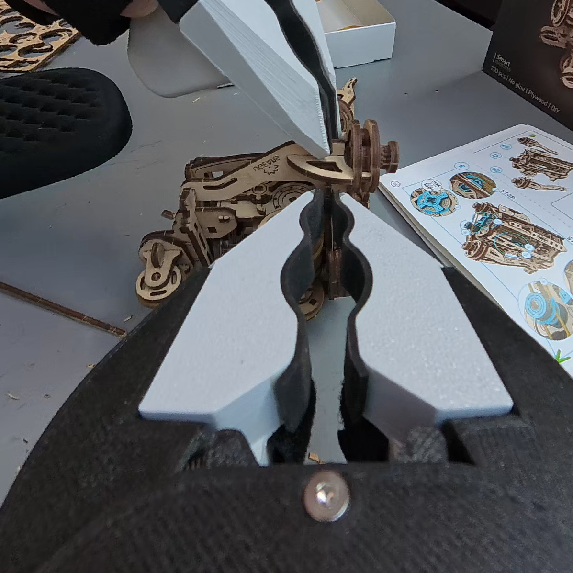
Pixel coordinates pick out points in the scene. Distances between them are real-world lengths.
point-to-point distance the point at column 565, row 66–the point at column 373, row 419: 0.311 m
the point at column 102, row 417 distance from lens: 0.072 m
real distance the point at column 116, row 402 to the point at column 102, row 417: 0.003 m
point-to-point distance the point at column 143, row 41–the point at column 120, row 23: 0.008 m
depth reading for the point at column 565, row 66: 0.240 m
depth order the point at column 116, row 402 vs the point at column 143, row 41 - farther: the point at column 143, row 41
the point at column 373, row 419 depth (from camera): 0.080 m
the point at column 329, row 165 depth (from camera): 0.140 m
